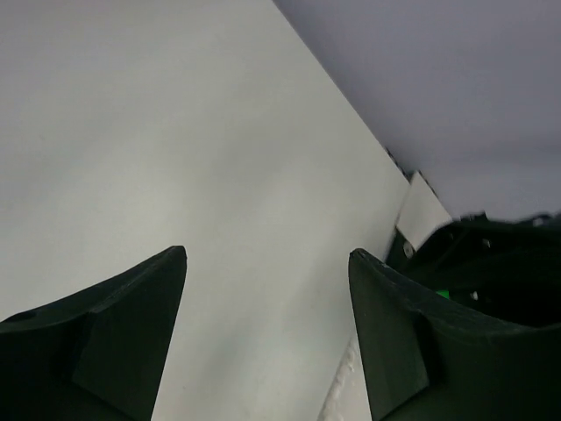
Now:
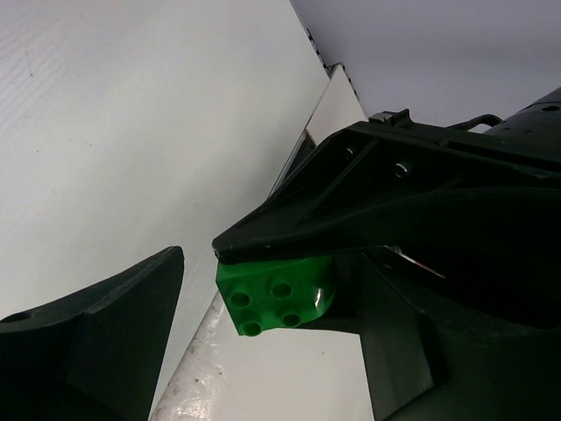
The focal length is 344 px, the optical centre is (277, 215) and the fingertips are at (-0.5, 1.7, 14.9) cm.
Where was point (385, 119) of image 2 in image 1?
[471, 218]
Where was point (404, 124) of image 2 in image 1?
[483, 220]
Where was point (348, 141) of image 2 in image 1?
[450, 230]
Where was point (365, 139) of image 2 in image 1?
[460, 229]
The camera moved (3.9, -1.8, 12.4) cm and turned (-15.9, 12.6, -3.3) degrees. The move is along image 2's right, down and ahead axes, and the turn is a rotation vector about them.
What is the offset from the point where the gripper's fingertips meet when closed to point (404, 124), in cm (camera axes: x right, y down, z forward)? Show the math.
In image 1: (483, 220)
Lens distortion: too large to triangulate
Depth by eye ≈ 15.0 cm
Right of the camera = (x - centre x) × depth / focal length = (404 - 277) × 15.0 / 344 = 5.5 cm
Down from the camera = (y - centre y) × depth / focal length = (124 - 215) × 15.0 / 344 = -4.0 cm
Offset = (right, down, depth) - fingertips = (5.5, -4.0, 15.0) - (-0.5, 1.7, 14.9) = (6.0, -5.7, 0.1) cm
If I closed now, would that point be between the fingertips? no
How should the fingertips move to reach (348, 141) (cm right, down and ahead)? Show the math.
In image 1: (450, 230)
Lens distortion: too large to triangulate
Depth by eye ≈ 15.2 cm
Right of the camera = (x - centre x) × depth / focal length = (348 - 277) × 15.2 / 344 = 3.1 cm
Down from the camera = (y - centre y) × depth / focal length = (141 - 215) × 15.2 / 344 = -3.3 cm
Offset = (right, down, depth) - fingertips = (3.1, -3.3, 15.2) - (-0.5, 1.7, 14.9) = (3.6, -5.0, 0.3) cm
If I closed now, would that point be between the fingertips? no
